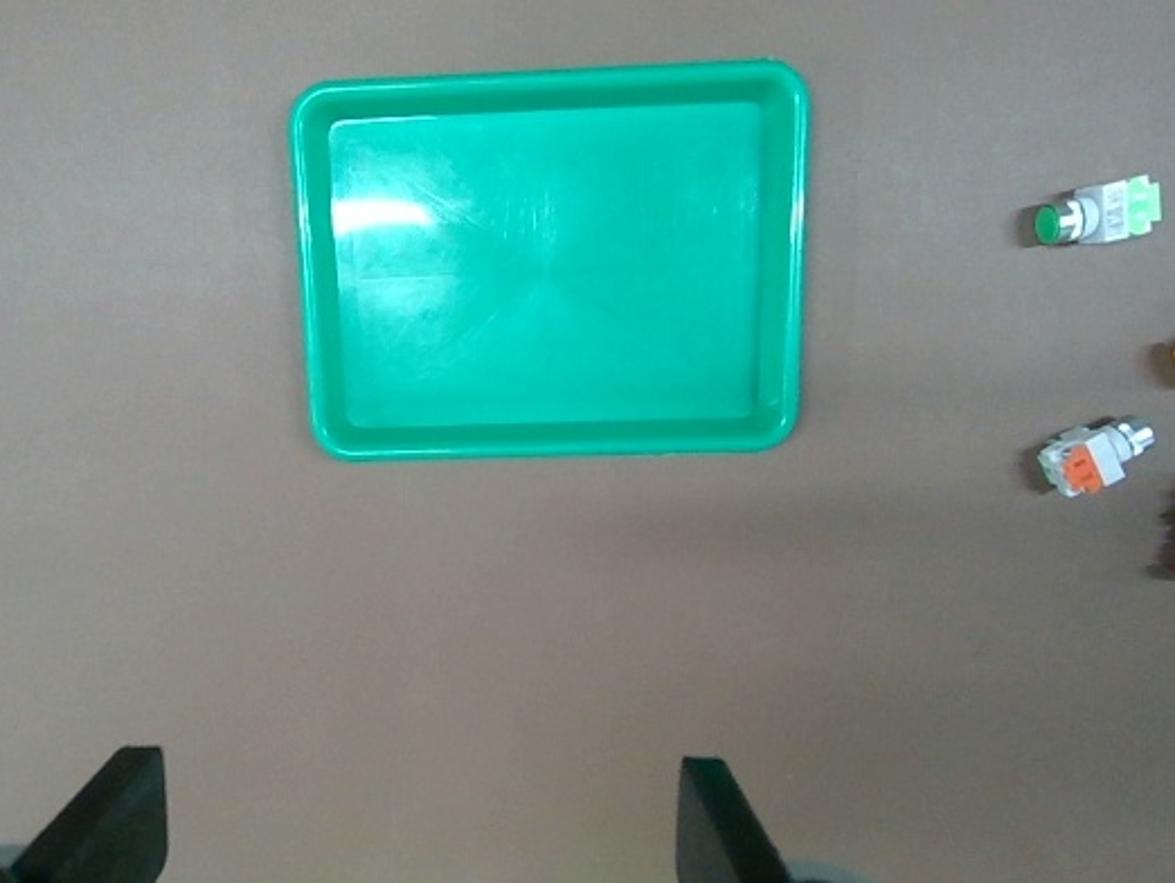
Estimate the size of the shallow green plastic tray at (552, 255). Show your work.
True size ≈ 33.6 cm
Opposite edges: (302, 277), (801, 253)
Size in the image = √((801 - 302)² + (277 - 253)²) = 500 px
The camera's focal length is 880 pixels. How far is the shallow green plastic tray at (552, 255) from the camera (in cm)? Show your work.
Distance = focal length × true size / size in the image = 880 × 33.6 / 500 = 59.1 cm
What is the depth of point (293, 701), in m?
0.69
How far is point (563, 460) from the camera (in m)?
0.64
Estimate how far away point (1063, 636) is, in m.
0.65
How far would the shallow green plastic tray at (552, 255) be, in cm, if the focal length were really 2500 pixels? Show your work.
Distance = focal length × true size / size in the image = 2500 × 33.6 / 500 = 168.0 cm
